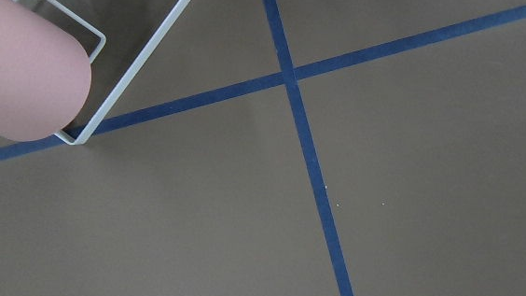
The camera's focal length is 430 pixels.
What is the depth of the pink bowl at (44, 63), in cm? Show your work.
Real span ≈ 7.0 cm
Edge pixels: (45, 20), (45, 136)
Apparent span = 136 − 20 = 116 px
Distance from the camera = focal length × real span / apparent span = 430 × 7.0 / 116 = 25.9 cm
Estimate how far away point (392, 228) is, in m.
0.34
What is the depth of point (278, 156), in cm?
33.7
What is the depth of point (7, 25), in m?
0.22
